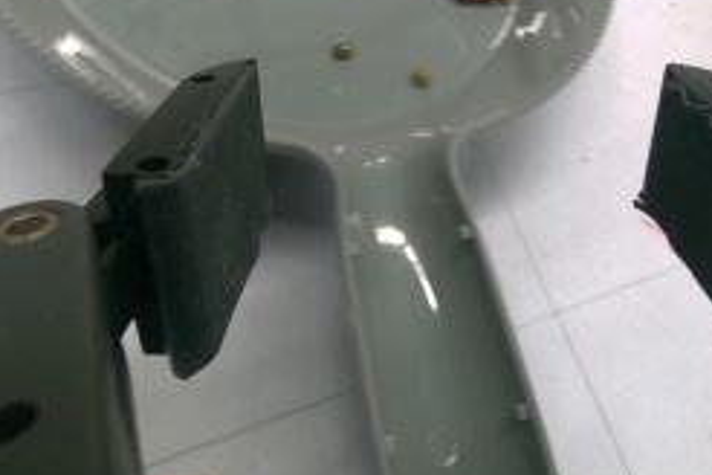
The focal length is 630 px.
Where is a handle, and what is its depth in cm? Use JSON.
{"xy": [458, 435], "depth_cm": 13.7}
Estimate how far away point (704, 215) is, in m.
0.091
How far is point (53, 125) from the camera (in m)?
0.150
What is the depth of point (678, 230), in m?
0.097
